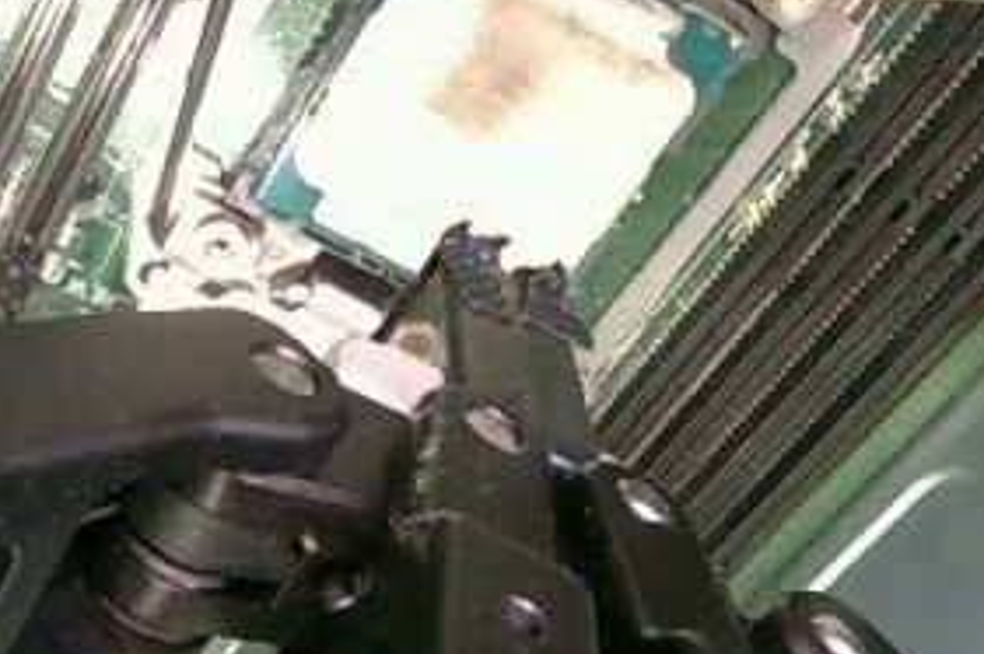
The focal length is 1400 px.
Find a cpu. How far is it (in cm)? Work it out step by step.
Location: (495, 92)
Edge pixels: (358, 31), (625, 212)
Size in the image = sqrt((625 - 358)^2 + (212 - 31)^2) = 323 px
Actual size ≈ 4.4 cm
Depth = focal length * actual size / size in the image = 1400 * 4.4 / 323 = 19.1 cm
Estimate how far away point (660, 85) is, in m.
0.181
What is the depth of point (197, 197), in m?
0.194
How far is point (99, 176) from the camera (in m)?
0.196
